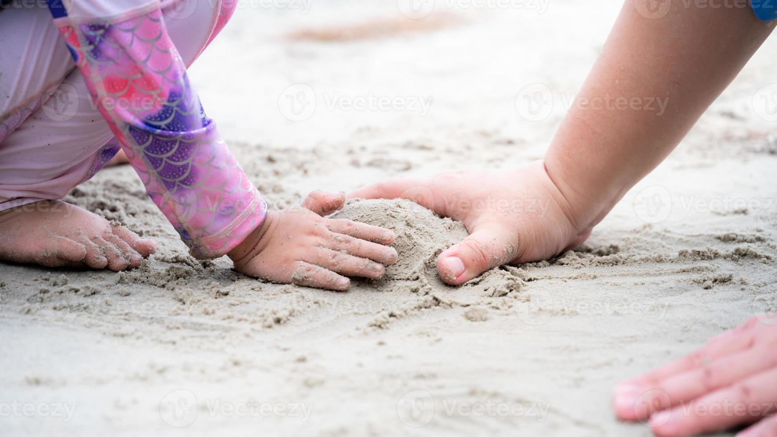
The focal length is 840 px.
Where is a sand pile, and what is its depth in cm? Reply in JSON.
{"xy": [422, 248], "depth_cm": 50.3}
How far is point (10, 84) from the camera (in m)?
0.460
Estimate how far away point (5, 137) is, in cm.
47.9
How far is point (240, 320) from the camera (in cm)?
44.3
